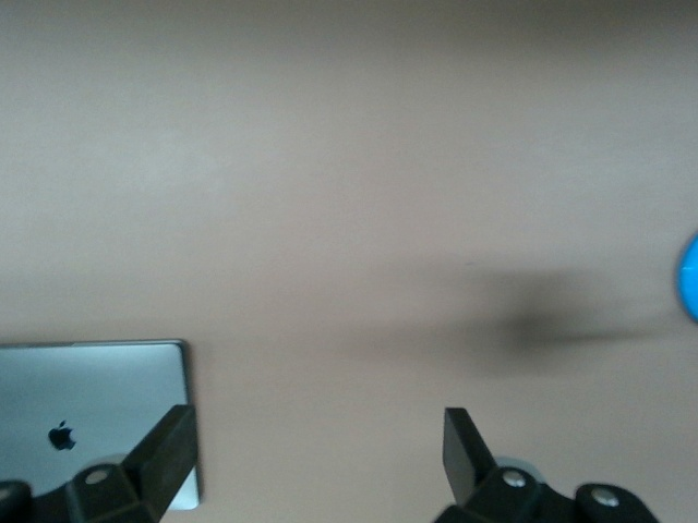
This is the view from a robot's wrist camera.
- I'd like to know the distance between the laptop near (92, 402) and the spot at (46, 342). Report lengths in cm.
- ~8.8 centimeters
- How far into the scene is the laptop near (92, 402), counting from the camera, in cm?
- ~48.5 centimeters
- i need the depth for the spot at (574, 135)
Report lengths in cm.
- ~46.3 centimeters
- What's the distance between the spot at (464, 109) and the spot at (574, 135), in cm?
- ~12.6 centimeters
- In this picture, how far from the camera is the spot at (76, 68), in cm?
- ~45.0 centimeters
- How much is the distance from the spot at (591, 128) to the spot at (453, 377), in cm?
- ~32.2 centimeters
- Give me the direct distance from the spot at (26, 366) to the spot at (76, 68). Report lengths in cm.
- ~34.0 centimeters
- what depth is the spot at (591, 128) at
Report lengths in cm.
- ~46.2 centimeters
